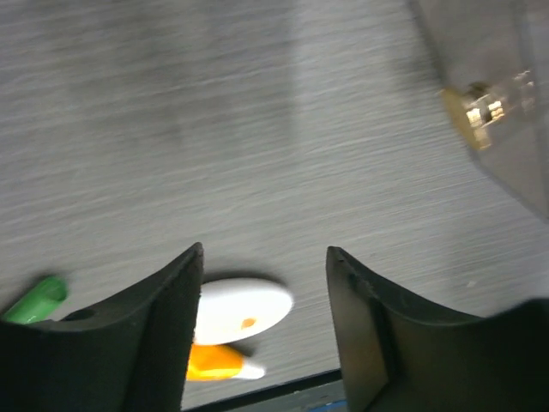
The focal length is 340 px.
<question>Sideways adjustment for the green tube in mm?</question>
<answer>left: 139</answer>
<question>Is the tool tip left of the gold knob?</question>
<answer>yes</answer>
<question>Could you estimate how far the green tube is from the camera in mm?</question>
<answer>206</answer>
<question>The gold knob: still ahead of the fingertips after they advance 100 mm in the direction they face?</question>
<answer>no</answer>
